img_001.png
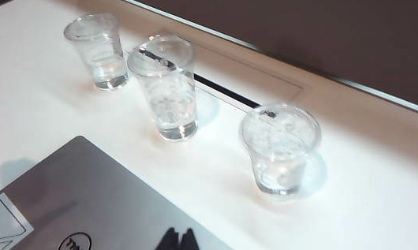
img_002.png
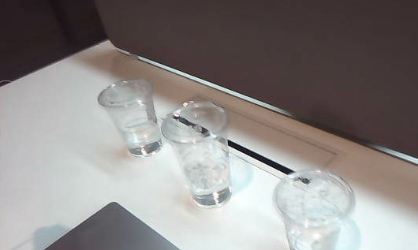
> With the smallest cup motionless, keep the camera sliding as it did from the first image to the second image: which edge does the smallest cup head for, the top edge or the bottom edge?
The bottom edge
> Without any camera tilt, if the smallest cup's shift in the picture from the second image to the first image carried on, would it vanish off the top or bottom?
Top
